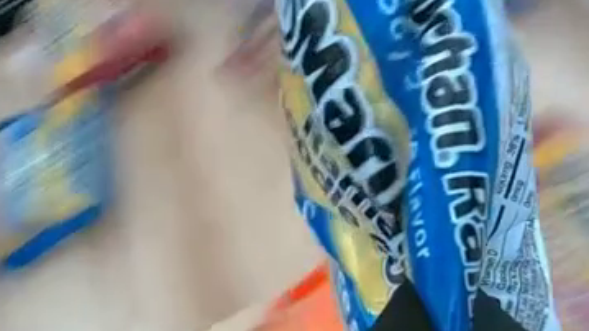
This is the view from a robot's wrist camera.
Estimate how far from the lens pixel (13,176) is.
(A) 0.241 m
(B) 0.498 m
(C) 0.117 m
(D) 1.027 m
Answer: B
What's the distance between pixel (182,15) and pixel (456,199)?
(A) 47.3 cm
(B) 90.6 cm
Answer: A
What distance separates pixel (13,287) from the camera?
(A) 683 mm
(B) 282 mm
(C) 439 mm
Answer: C
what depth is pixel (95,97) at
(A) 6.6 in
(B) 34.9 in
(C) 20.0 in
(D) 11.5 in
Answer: C
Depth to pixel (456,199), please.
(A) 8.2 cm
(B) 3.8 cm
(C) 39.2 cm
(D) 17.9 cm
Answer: A
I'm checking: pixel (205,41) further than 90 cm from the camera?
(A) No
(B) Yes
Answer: A
